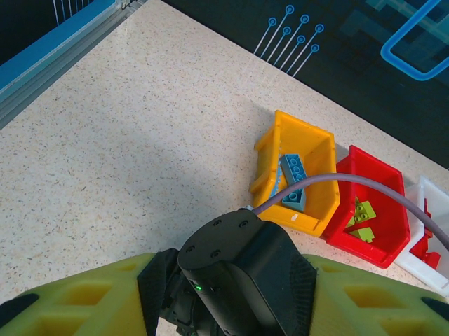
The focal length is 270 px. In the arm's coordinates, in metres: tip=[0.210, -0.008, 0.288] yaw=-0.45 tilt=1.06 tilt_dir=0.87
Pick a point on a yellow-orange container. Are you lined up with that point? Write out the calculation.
Yellow-orange container: at (270, 158)
Going straight down, the gripper lands at: (133, 309)
Error right in the image ≈ 0.160 m
Error up in the image ≈ 0.211 m
Image right, in the arm's axes = (cos(yaw), sin(yaw)) = (cos(-0.45), sin(-0.45)) = (0.900, -0.435)
Image up, in the arm's axes = (-sin(yaw), cos(yaw)) = (0.435, 0.900)
Move = error right × image right + error up × image up = 0.160 × (0.900, -0.435) + 0.211 × (0.435, 0.900) = (0.236, 0.120) m
Goal = tip + move = (0.210, -0.008) + (0.236, 0.120) = (0.446, 0.112) m
Distance to move = √(0.236² + 0.120²) = 0.265 m
Lined up (within 0.02 m)? 0.265 ≥ 0.02, so no
